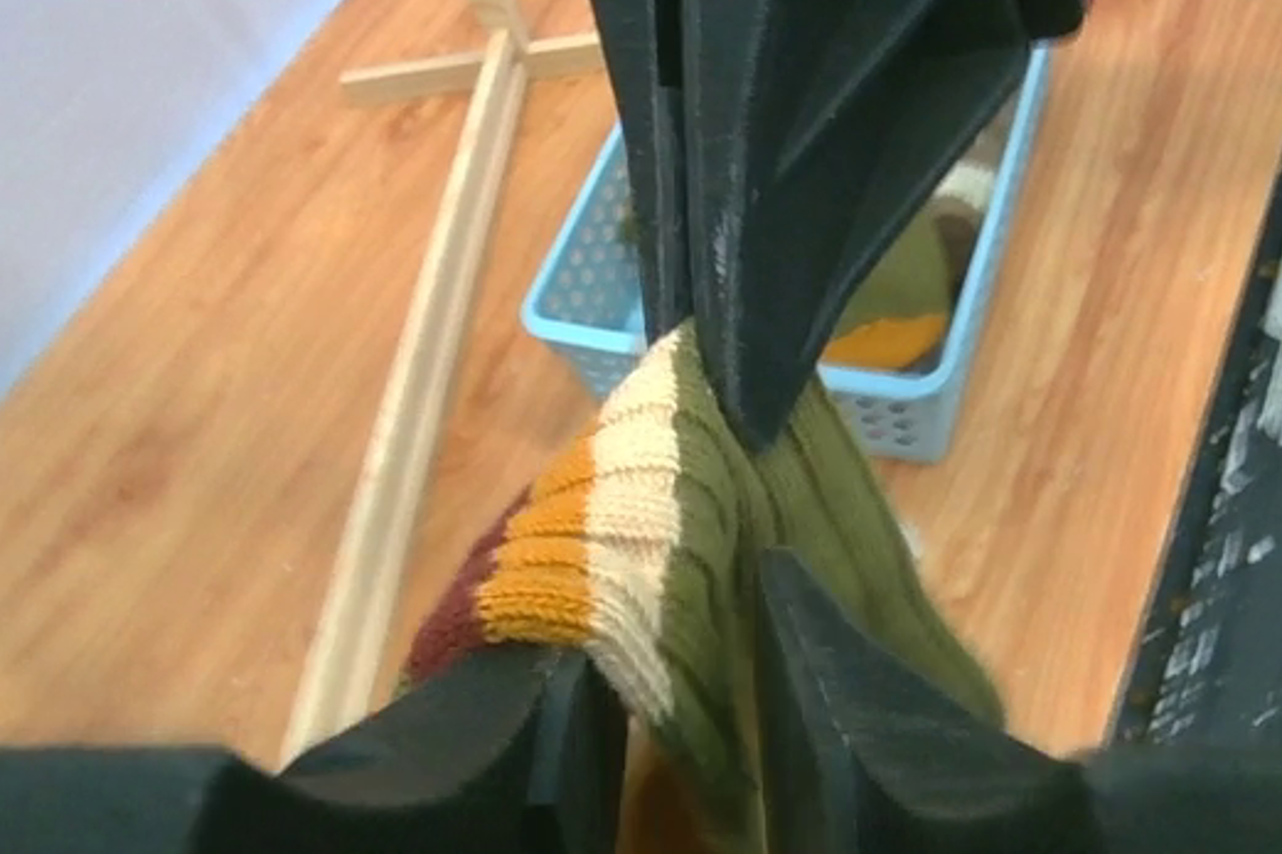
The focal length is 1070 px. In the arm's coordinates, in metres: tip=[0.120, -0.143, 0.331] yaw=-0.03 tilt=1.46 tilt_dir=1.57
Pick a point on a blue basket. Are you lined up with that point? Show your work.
Blue basket: at (606, 343)
Where the gripper would land if lowered vertically: (688, 558)
Offset right in the picture ≈ -0.113 m
Offset up in the picture ≈ 0.236 m
Picture right, in the arm's axes = (cos(yaw), sin(yaw)) = (cos(-0.03), sin(-0.03)) = (1.000, -0.030)
Picture up, in the arm's axes = (-sin(yaw), cos(yaw)) = (0.030, 1.000)
Move = offset right × picture right + offset up × picture up = -0.113 × (1.000, -0.030) + 0.236 × (0.030, 1.000) = (-0.106, 0.239) m
Goal = tip + move = (0.120, -0.143) + (-0.106, 0.239) = (0.014, 0.096) m
Length of the move = √((-0.106)² + 0.239²) = 0.261 m
Lined up (within 0.02 m)? 0.261 ≥ 0.02, so no
